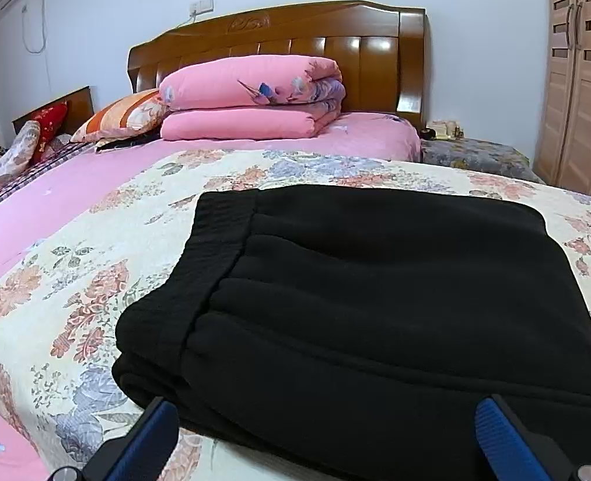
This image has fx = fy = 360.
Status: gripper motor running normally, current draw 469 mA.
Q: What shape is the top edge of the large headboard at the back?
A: Its top edge is gently curved, like a low arch.
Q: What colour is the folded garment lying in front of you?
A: Black
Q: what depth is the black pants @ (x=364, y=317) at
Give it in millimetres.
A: 166
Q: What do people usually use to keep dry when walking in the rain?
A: An umbrella or raincoat
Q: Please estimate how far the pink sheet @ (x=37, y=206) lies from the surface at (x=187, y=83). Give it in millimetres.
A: 713
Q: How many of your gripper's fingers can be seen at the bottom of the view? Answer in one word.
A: Two
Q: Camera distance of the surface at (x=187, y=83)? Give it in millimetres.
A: 1287
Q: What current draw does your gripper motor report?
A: 469 mA
